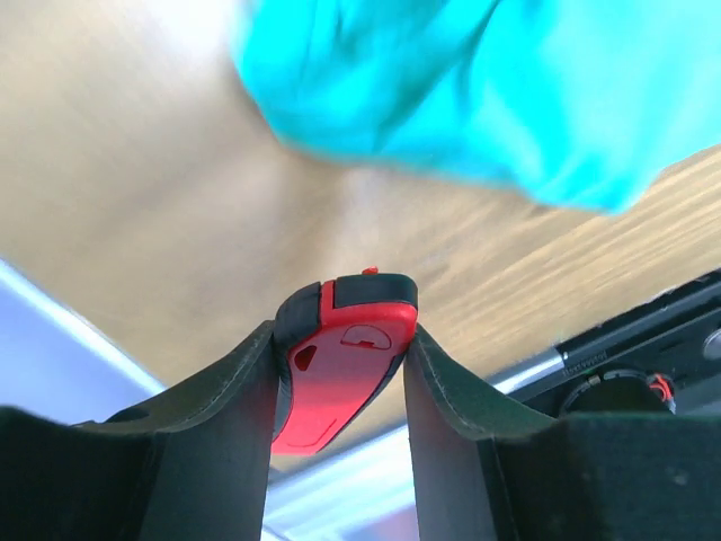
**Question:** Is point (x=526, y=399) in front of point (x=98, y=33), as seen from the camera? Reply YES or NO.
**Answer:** NO.

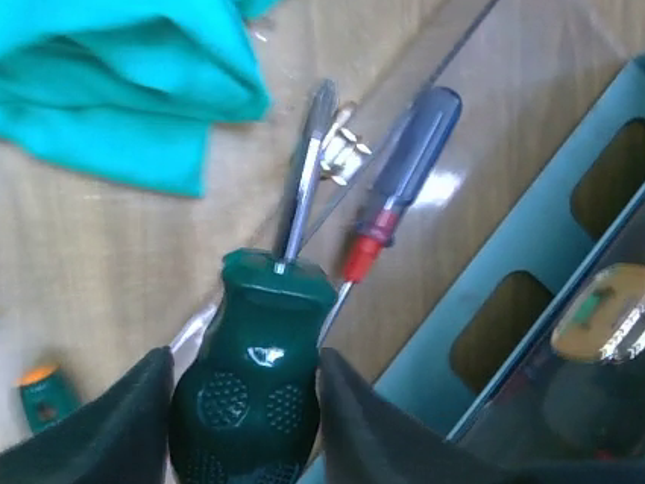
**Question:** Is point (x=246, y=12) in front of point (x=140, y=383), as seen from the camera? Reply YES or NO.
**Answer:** NO.

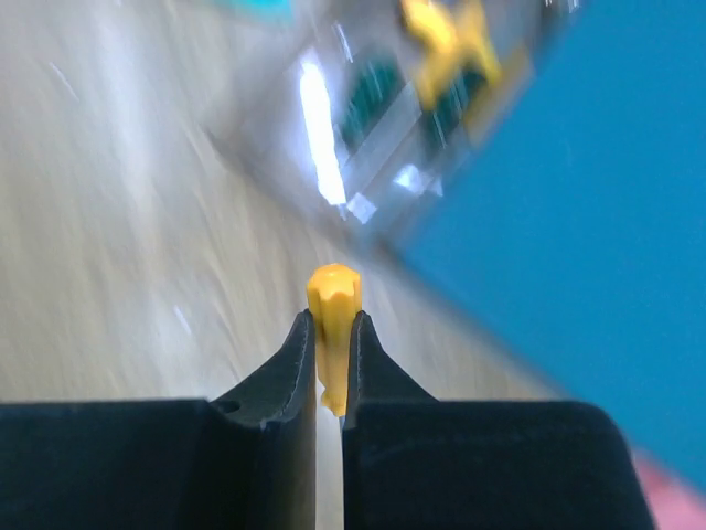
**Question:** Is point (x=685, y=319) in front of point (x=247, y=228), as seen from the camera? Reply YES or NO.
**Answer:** YES.

